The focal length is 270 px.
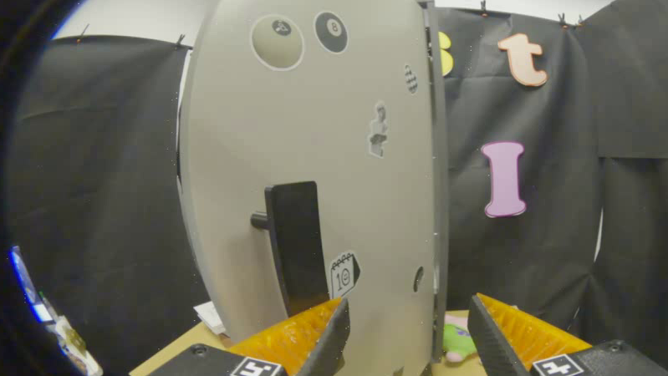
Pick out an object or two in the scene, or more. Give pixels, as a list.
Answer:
- shoe cabinet door [312,167]
- dark rectangular handle [295,246]

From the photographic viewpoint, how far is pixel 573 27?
590 mm

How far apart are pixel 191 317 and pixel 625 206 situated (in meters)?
1.963

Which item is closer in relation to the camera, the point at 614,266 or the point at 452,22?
the point at 614,266

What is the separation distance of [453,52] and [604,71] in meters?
0.632

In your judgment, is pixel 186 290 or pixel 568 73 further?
pixel 186 290

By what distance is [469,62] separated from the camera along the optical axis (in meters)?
0.826

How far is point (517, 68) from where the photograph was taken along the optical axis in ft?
2.453

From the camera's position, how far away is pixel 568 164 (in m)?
0.707

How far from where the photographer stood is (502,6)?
0.722 m

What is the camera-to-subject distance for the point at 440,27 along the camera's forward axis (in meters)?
0.841

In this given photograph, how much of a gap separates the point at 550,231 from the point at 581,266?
264mm

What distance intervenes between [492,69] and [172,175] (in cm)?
145.7

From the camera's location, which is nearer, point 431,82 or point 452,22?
point 431,82

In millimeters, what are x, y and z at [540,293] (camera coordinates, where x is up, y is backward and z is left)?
(-512, -778, -815)

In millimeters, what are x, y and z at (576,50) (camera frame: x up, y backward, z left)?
(696, -613, -939)

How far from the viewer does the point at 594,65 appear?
0.551 meters

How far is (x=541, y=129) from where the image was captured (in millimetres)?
739
